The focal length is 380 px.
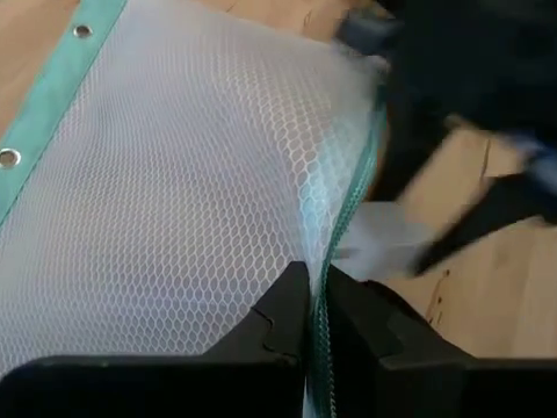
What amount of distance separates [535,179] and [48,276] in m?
0.233

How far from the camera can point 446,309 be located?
1.028 feet

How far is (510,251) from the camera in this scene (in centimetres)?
36.3

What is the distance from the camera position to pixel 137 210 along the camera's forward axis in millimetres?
207

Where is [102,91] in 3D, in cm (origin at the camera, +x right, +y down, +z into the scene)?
(-11.6, -7.8, 24.8)

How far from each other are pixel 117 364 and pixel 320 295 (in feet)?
0.202

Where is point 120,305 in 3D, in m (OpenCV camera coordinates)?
(-0.080, 0.049, 0.189)

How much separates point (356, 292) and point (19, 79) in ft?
0.877

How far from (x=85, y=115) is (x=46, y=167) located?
42mm

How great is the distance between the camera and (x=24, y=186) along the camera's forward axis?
21.6 centimetres

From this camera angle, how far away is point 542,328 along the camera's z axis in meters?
0.347

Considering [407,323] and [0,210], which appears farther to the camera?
[0,210]

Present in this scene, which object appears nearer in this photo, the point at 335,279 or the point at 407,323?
the point at 407,323

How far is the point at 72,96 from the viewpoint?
0.805ft

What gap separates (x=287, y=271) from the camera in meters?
0.097

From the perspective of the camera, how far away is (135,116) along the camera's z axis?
23.5 cm

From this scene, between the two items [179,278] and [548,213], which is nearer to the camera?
[548,213]
